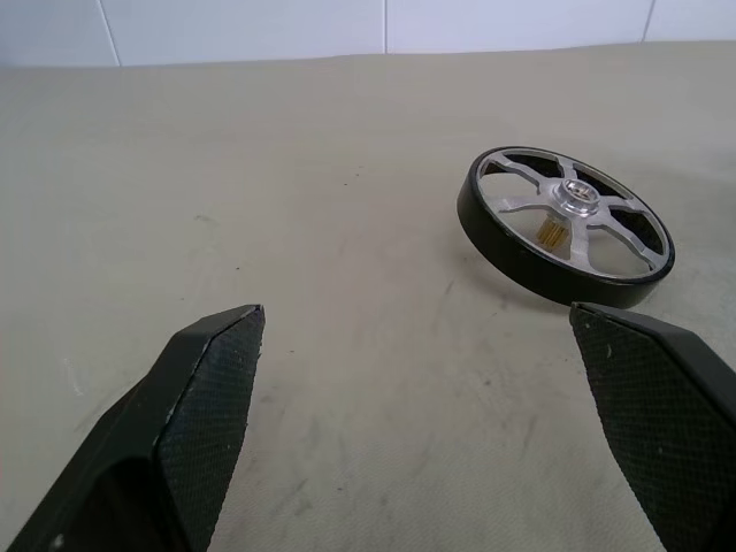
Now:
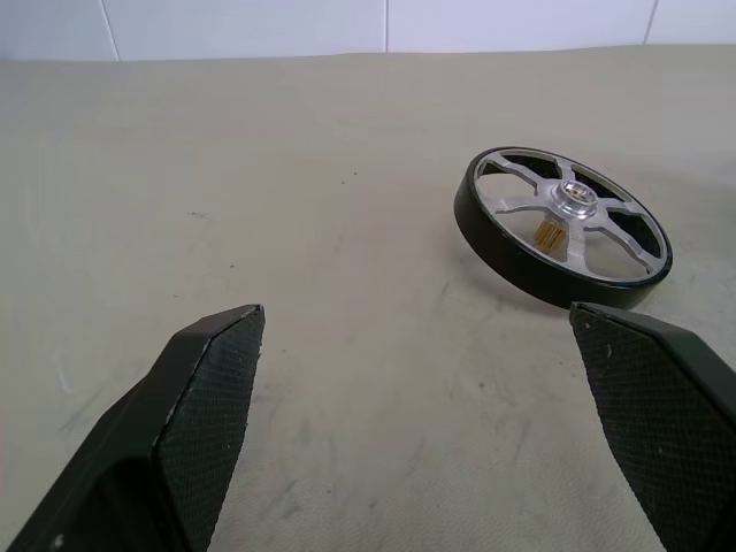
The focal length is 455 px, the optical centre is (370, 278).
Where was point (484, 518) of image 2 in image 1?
[493, 513]
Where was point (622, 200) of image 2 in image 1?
[624, 198]
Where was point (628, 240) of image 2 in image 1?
[630, 238]
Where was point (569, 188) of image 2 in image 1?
[571, 186]
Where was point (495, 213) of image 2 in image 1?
[498, 212]
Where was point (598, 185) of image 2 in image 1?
[600, 183]
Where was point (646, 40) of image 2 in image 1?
[645, 38]
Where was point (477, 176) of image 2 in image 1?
[480, 176]
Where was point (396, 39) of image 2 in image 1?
[395, 40]
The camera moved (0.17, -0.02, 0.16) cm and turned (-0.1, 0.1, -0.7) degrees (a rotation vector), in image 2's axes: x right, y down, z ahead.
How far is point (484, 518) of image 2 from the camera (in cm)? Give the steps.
Match in image 1: (493, 513)
Lens distortion: small
Corrected for the turn = (493, 513) rotated by (0.1, -0.1, 0.7) degrees = (489, 513)
Parallax in x = 489 − 484 = 5 px, too small to triangulate
Estimated depth ≈ 10.6 cm
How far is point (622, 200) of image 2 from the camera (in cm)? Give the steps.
Match in image 1: (624, 198)
Lens distortion: small
Corrected for the turn = (624, 198) rotated by (0.1, -0.1, 0.7) degrees = (624, 200)
Parallax in x = 624 − 622 = 2 px, too small to triangulate
Estimated depth ≈ 19.4 cm
